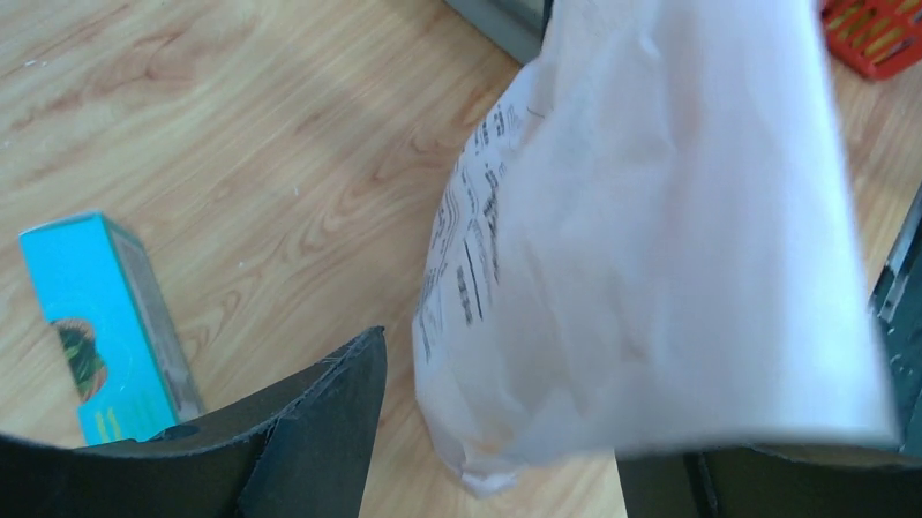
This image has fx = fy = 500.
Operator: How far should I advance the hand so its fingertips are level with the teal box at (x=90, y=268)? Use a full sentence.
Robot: Along the gripper's pointing direction, the teal box at (x=90, y=268) lies ahead of the fingertips by 94 mm.
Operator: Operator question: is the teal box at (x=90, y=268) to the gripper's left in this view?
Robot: Yes
